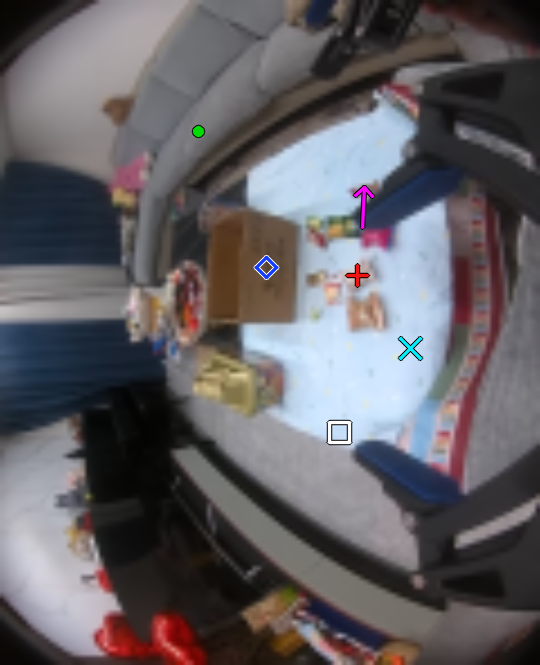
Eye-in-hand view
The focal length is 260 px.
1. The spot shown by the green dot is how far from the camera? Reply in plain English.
Close to 98.9 centimetres.
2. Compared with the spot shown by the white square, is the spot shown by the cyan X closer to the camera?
Yes.
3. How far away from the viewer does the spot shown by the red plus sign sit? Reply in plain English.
Roughly 42.5 centimetres from the viewpoint.
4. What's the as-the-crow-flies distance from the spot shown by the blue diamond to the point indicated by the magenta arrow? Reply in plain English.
My estimate is 25.1 centimetres.
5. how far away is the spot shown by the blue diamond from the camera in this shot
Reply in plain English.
Approximately 50.4 centimetres.
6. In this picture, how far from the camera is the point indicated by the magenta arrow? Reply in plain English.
Roughly 40.2 centimetres.
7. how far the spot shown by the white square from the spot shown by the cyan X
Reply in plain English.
Estimated: 23.6 centimetres.
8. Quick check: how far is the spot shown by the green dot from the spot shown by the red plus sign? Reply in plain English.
Looks like 127.4 centimetres.
